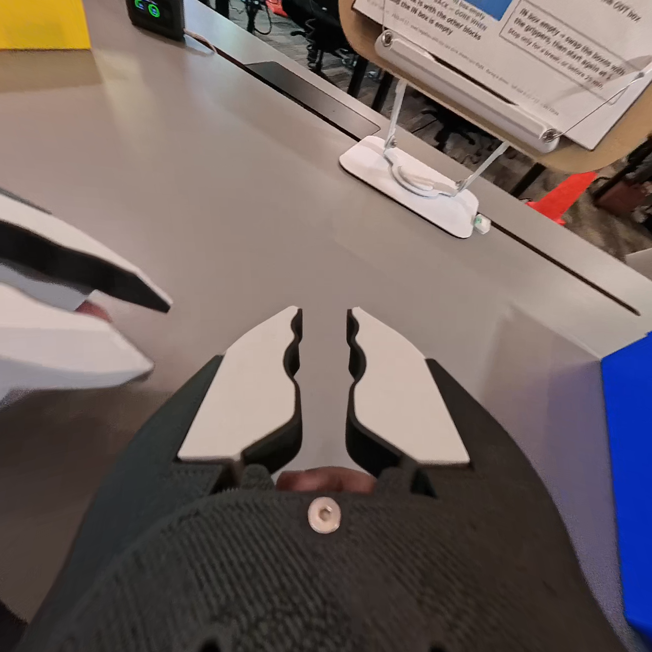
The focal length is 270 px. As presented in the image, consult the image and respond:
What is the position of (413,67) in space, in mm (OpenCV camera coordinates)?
(90, -266, 281)

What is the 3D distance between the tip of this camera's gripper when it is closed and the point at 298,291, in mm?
112

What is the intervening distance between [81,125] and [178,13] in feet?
1.049

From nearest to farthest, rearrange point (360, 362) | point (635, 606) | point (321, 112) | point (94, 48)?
point (360, 362)
point (635, 606)
point (94, 48)
point (321, 112)

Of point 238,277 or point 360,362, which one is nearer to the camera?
point 360,362

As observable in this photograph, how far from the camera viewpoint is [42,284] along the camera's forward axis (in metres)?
0.114

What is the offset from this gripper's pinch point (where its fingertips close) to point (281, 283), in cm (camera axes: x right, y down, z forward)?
(-4.0, -3.2, 10.5)

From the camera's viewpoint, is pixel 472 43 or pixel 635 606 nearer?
pixel 635 606

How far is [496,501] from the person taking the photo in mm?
57

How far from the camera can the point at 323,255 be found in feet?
0.946

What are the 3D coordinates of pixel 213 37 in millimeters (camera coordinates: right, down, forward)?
(-212, -542, 513)

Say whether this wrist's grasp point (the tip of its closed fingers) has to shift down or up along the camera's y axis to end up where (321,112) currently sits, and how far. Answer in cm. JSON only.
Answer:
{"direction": "up", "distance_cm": 37.2}

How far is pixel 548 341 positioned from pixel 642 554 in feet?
0.657

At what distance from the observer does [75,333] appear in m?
0.079

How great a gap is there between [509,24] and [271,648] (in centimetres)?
43.0

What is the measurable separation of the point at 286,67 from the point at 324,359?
2.088 ft

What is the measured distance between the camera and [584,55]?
0.250 meters

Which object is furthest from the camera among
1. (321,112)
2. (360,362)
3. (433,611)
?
(321,112)

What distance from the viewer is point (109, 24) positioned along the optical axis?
410 millimetres

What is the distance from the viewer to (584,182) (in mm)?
2176

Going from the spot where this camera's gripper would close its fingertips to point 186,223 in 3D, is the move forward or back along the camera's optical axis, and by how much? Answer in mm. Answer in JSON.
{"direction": "forward", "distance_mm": 107}

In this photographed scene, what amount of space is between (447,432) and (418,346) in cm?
19.9

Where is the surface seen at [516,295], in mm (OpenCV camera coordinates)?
(252, -41, 363)

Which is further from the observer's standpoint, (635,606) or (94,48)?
(94,48)

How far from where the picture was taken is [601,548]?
0.208m

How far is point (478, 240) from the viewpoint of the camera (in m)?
0.412

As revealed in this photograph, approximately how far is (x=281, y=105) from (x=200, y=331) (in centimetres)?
44.0
